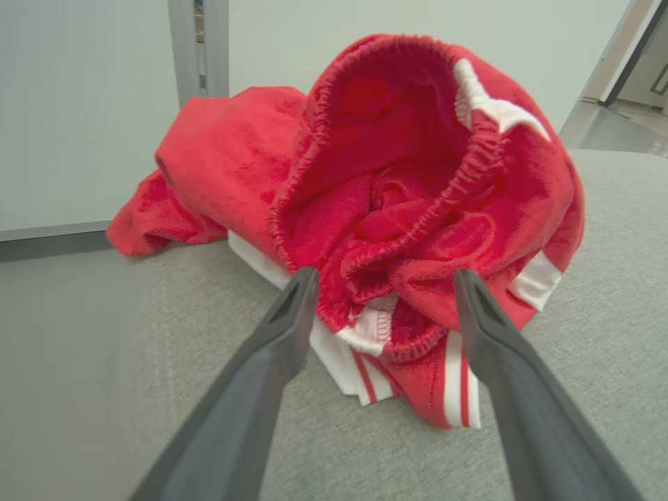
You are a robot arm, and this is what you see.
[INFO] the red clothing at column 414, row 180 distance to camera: 16 centimetres
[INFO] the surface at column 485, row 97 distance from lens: 12 centimetres
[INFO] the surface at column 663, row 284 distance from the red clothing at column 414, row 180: 28 centimetres
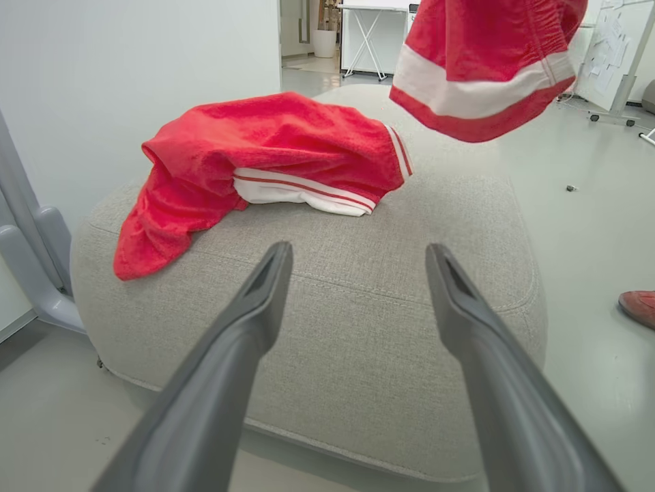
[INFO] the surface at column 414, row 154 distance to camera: 49 centimetres
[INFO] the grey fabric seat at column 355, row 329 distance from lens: 30 centimetres
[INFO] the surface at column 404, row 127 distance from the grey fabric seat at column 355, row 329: 45 centimetres
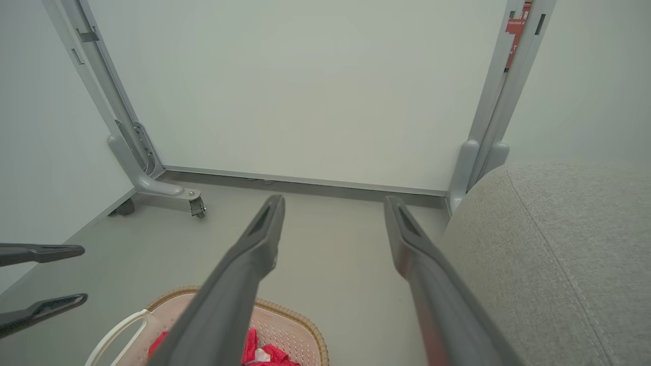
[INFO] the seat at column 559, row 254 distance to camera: 22 centimetres
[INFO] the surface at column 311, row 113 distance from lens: 64 centimetres
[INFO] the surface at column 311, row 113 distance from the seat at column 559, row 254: 55 centimetres
